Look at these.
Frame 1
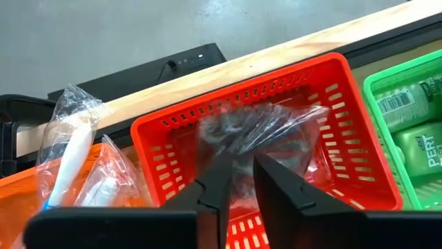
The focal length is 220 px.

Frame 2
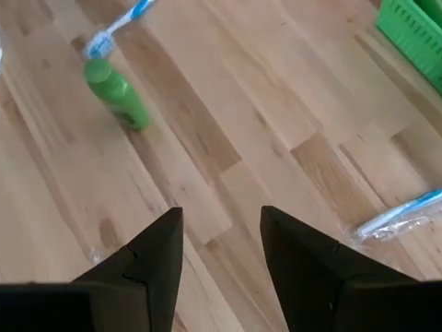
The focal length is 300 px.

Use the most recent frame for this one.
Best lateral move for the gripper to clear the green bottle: right.
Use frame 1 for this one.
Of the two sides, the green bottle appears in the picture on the right.
